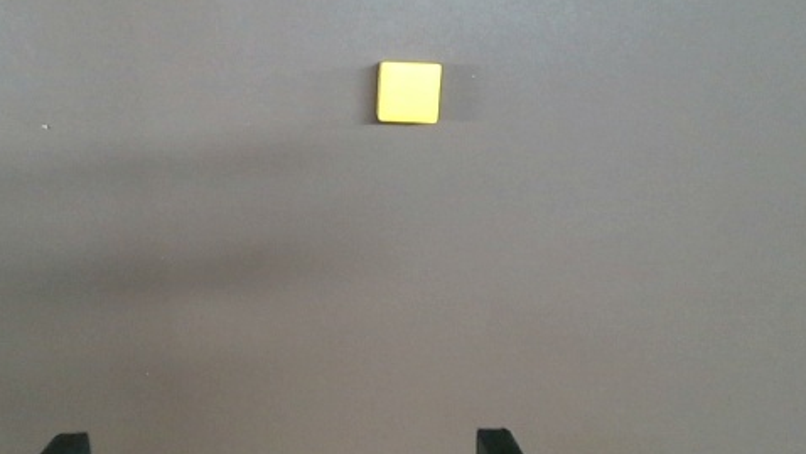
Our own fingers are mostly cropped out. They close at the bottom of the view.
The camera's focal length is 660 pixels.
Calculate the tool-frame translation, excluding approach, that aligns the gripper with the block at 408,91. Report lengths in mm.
right: 83 millimetres, up: 108 millimetres

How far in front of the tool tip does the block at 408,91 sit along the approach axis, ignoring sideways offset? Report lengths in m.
0.407 metres

